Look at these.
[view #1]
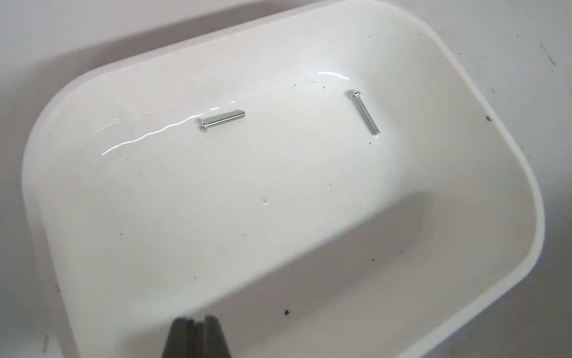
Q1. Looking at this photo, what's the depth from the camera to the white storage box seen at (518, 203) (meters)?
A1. ~0.228 m

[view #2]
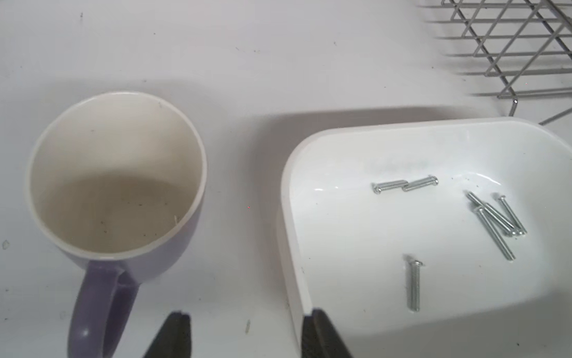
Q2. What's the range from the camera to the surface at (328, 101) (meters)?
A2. ~0.341 m

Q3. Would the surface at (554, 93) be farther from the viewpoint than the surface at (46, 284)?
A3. yep

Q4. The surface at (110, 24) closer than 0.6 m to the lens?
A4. yep

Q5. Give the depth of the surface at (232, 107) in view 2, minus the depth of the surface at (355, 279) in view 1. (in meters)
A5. 0.064 m

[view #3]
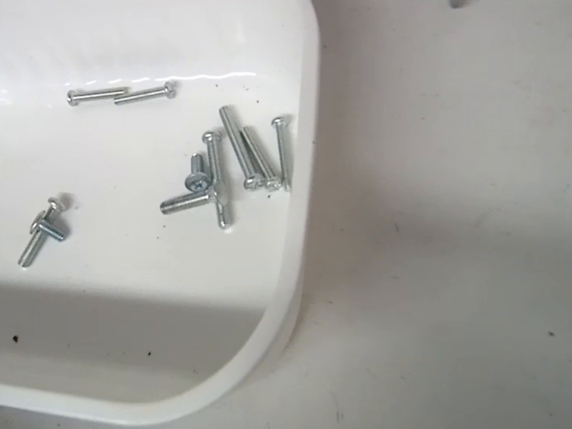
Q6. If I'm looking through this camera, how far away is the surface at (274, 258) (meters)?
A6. ~0.225 m

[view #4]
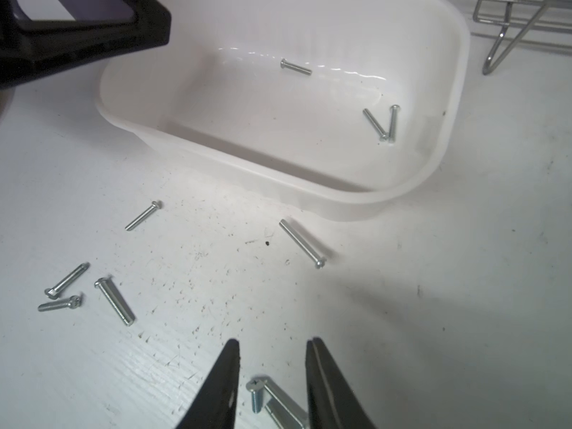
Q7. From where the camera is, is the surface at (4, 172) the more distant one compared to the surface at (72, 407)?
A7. yep

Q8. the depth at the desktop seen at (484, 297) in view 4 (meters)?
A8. ~0.166 m

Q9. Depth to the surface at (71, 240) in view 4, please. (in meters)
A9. ~0.203 m

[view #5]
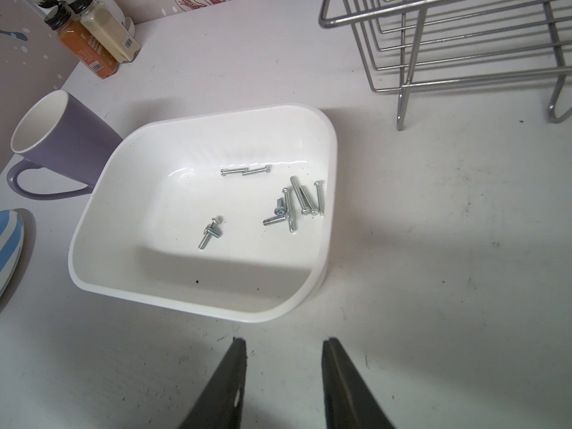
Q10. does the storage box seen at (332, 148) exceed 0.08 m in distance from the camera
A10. yep

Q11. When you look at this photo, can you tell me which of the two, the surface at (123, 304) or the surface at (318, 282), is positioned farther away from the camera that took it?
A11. the surface at (123, 304)

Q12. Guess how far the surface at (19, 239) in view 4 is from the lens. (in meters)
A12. ~0.207 m

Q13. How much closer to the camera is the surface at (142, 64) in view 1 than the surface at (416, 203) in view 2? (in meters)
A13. 0.148 m

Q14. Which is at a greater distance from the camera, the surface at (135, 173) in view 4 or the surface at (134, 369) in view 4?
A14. the surface at (135, 173) in view 4

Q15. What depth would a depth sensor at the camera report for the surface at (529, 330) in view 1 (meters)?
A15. ~0.288 m

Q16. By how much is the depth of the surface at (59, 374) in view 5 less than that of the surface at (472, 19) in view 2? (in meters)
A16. 0.186 m

